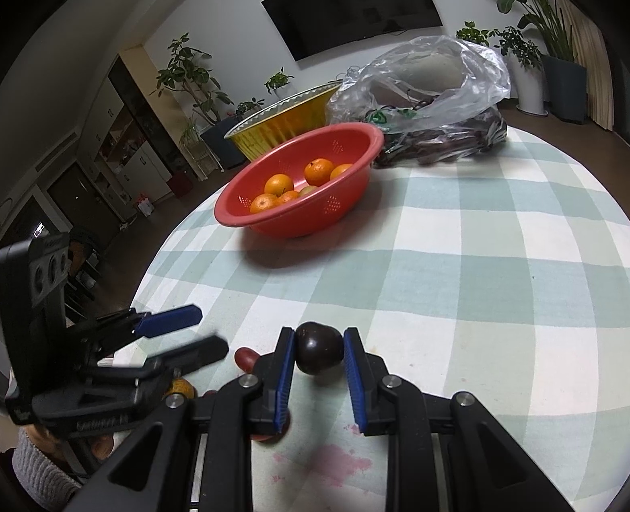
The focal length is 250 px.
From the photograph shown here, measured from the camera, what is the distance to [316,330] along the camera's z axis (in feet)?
0.387

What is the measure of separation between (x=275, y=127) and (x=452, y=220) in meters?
0.275

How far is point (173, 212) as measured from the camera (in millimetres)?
2549

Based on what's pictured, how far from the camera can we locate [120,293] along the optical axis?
1.849 meters

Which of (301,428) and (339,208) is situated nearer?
(301,428)

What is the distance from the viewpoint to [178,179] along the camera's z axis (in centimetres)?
275.7

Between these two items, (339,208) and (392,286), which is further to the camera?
(339,208)

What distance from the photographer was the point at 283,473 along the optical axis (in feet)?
0.327

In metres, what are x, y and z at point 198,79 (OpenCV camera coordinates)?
(-1.191, -1.838, 1.837)

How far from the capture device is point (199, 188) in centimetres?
265.9

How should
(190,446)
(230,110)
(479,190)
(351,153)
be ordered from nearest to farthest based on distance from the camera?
(190,446) → (479,190) → (351,153) → (230,110)

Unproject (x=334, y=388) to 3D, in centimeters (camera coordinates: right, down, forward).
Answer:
(1.1, 7.8, 13.0)

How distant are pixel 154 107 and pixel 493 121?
332.4 centimetres

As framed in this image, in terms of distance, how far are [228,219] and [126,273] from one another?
274.2 cm

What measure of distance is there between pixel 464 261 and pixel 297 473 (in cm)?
17.5

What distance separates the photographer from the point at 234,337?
0.191m

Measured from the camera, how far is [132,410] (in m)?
0.077

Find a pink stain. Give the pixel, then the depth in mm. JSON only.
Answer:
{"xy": [330, 464], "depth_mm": 97}
